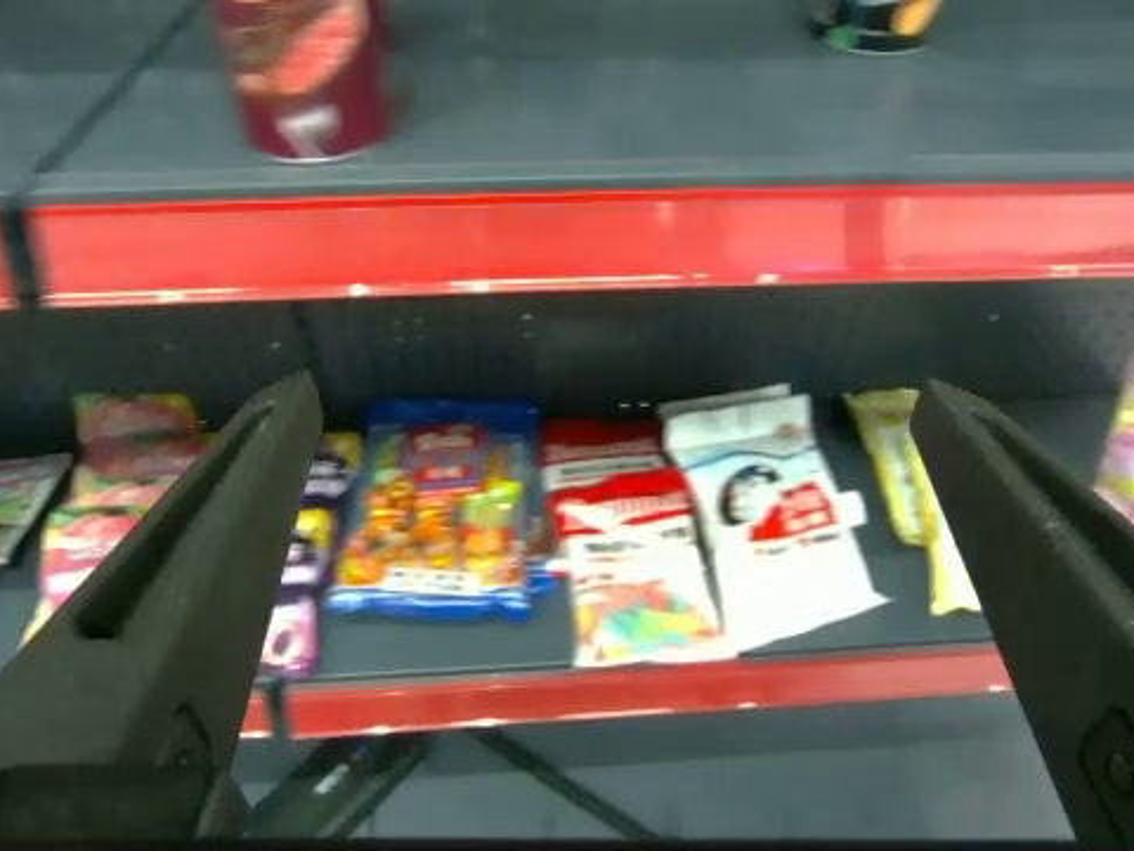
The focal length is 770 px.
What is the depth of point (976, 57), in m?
0.425
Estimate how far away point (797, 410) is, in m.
0.733
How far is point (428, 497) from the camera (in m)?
0.684
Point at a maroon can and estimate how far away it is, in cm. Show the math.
Position in the image: (298, 43)
Opposite edges: (232, 80), (381, 80)
Size in the image = 381 - 232 = 149 px
Real size ~ 5.9 cm
Depth = focal length * real size / size in the image = 770 * 5.9 / 149 = 30.5 cm
